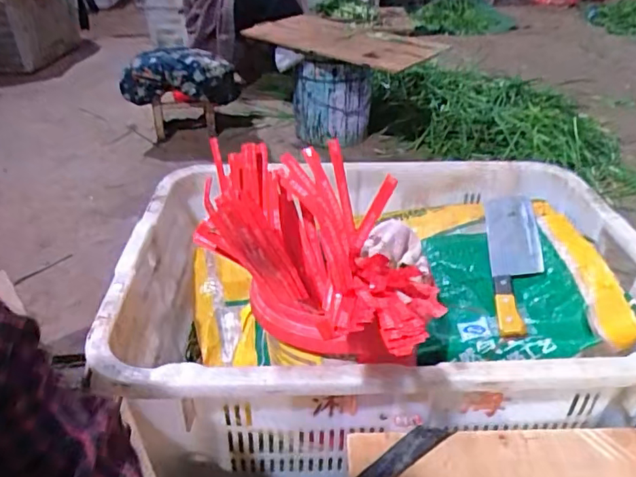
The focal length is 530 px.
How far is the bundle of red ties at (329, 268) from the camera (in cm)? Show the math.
Edges: (213, 139), (414, 364)
Real size ≈ 28.2 cm
Size in pixels = √((414 - 213)² + (364 - 139)²) = 302 px
Distance = focal length · real size / size in pixels = 530 · 28.2 / 302 = 49.5 cm
